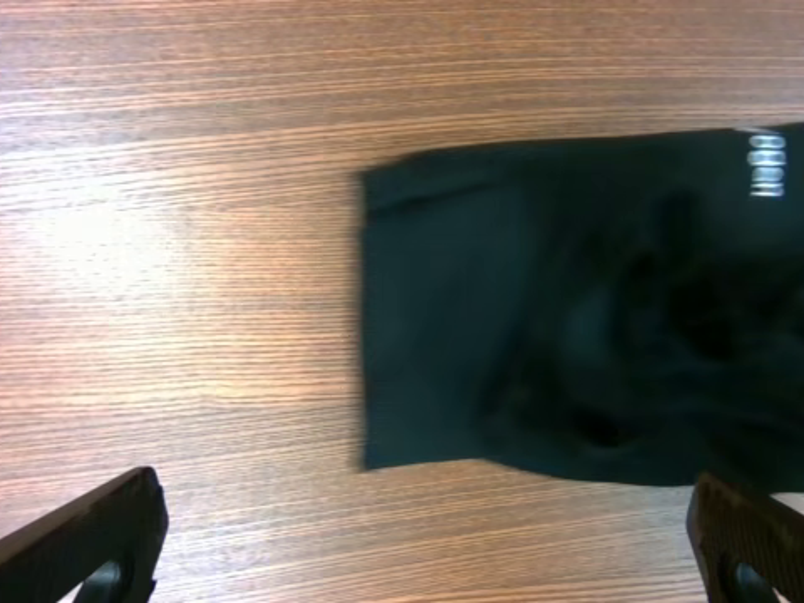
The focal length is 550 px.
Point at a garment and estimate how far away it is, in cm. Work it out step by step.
Position in the image: (667, 302)
Opposite edges: (664, 134), (664, 484)
Size in pixels = 484 - 134 = 350 px
Real size ≈ 20.0 cm
Distance from the camera = focal length * real size / size in pixels = 550 * 20.0 / 350 = 31.4 cm
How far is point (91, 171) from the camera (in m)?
0.25
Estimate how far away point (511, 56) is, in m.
0.27
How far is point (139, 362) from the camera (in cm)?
26.8
